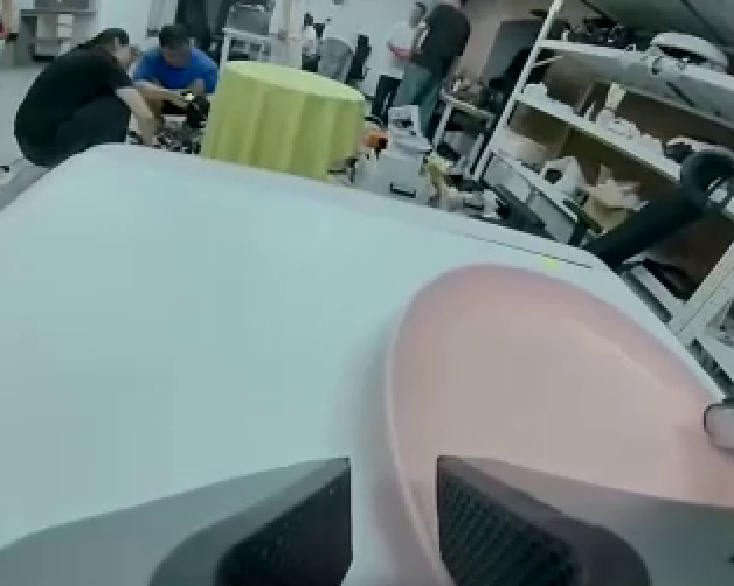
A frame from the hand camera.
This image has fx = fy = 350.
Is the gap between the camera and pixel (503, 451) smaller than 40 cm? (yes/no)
Yes
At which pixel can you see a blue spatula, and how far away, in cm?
Not in view
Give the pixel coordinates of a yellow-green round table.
(288, 117)
